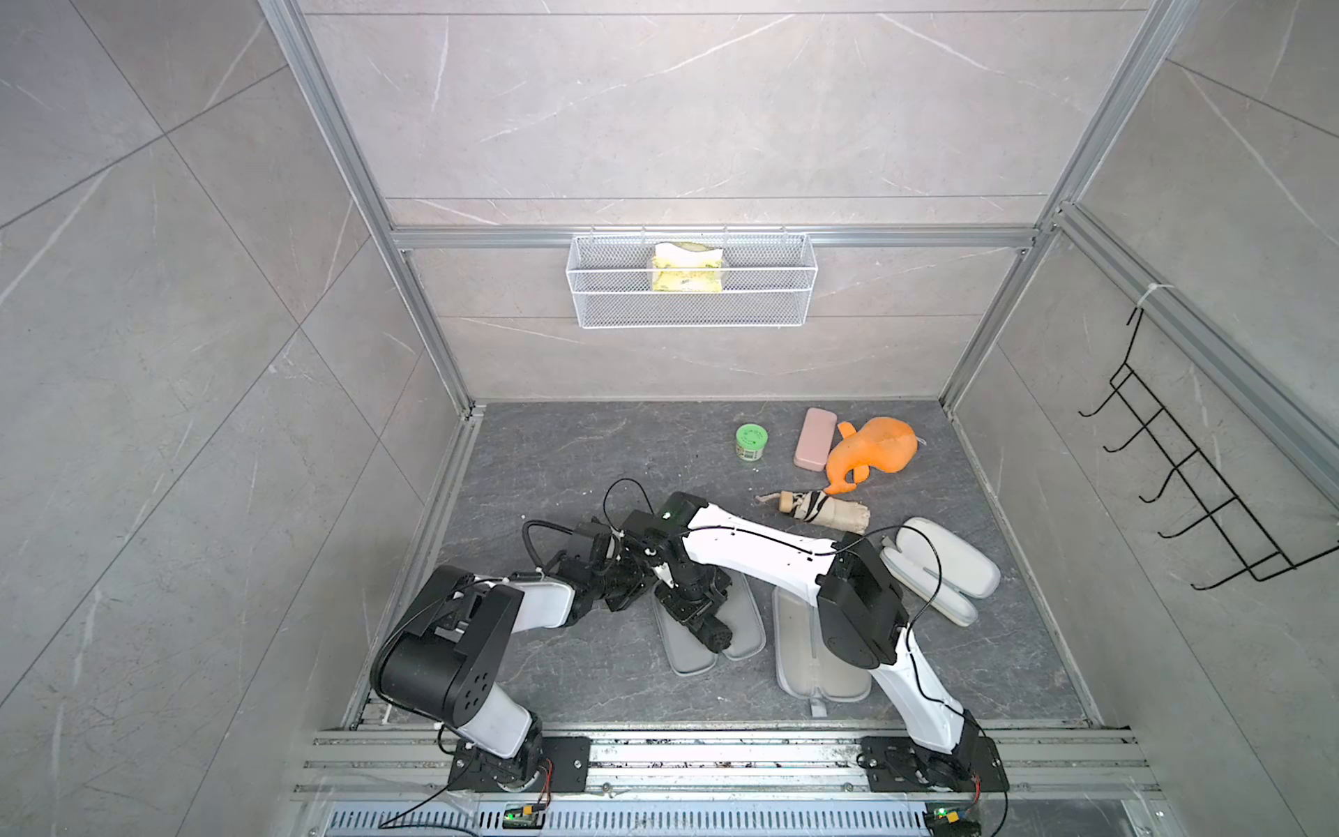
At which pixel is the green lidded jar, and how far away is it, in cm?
(752, 438), 110.2 cm
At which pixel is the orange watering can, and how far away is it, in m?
(888, 443), 1.056 m
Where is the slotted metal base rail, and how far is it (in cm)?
(600, 782), 73.9 cm
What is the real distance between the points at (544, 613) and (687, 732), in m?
0.342
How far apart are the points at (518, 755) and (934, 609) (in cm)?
69.6
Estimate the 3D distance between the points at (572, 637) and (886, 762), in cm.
52.6
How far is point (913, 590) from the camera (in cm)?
89.4
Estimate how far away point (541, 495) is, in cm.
106.7
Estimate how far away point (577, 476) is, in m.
1.101
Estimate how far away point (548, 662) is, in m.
0.853
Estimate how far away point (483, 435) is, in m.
1.176
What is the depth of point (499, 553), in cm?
97.9
